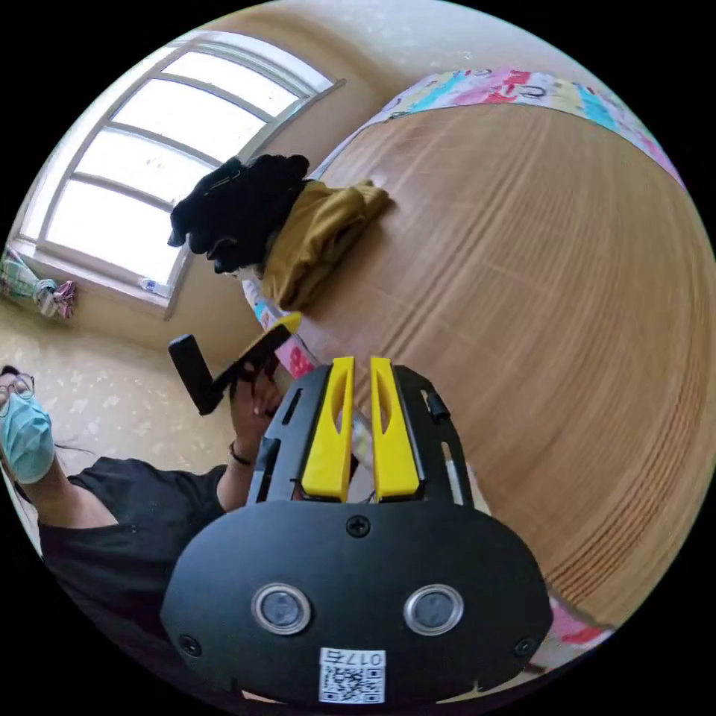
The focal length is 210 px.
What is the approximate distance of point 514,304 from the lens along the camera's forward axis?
15.3cm

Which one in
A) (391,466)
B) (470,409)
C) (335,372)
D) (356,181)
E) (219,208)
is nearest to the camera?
(391,466)

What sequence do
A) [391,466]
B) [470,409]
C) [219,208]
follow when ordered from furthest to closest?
[219,208]
[470,409]
[391,466]

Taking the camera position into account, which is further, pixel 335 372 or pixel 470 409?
pixel 470 409

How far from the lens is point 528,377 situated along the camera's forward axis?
0.14 meters

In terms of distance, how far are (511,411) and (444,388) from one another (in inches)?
2.45

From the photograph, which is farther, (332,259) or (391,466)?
(332,259)

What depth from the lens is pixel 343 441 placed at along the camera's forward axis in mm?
73

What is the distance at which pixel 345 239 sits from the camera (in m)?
0.33

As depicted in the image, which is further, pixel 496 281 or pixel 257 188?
pixel 257 188

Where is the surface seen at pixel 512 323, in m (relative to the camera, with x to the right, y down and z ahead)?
(0.136, -0.036, 0.153)

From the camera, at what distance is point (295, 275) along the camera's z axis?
13.39 inches

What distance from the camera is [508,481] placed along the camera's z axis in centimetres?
12.5

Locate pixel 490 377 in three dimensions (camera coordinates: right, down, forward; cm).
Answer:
(11.2, 1.1, 15.7)

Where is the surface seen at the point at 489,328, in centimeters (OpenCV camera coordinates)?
(11.9, -3.2, 16.6)

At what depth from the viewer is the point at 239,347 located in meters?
1.47

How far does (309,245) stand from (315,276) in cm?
5.8

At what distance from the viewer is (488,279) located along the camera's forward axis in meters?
0.17

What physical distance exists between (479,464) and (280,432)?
0.16 m

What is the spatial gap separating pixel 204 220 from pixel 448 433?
54.1 cm

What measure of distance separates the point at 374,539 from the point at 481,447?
0.15m

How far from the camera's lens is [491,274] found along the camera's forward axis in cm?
17.1

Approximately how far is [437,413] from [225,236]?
51.1cm
